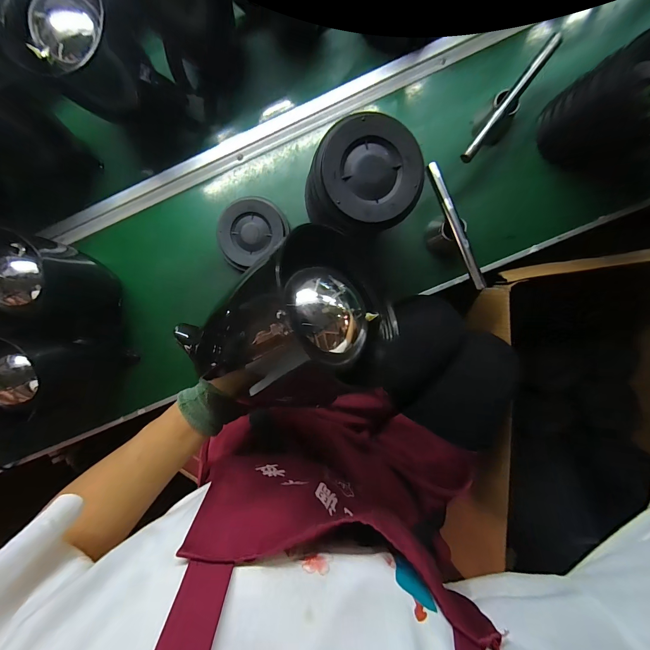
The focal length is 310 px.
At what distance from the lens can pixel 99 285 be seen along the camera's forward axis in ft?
1.647

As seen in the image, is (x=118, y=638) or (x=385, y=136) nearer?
(x=118, y=638)

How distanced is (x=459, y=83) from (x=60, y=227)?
28.12 inches

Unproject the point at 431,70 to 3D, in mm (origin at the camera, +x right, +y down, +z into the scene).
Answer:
(172, -410, 496)

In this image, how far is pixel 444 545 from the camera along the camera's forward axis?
1.622 ft

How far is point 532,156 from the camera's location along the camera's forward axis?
0.495 metres

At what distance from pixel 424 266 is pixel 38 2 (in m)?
0.598

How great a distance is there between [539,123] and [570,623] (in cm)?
62.9

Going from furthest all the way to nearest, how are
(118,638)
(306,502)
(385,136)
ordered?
(385,136), (306,502), (118,638)

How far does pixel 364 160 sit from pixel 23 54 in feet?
1.388

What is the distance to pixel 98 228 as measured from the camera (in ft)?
1.806

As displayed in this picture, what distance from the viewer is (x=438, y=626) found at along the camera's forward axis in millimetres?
191

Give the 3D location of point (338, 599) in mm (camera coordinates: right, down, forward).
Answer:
(8, 170, 191)

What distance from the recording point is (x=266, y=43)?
500 mm

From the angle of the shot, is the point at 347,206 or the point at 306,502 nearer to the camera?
the point at 306,502

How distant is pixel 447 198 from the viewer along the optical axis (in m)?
0.459

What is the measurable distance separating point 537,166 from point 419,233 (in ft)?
0.691

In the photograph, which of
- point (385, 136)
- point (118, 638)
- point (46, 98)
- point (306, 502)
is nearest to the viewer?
point (118, 638)

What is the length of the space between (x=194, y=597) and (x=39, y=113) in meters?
0.675

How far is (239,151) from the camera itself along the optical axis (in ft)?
1.741

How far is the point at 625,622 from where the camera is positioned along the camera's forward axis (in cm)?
17.5

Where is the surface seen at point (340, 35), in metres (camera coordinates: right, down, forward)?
(0.025, -0.475, 0.505)
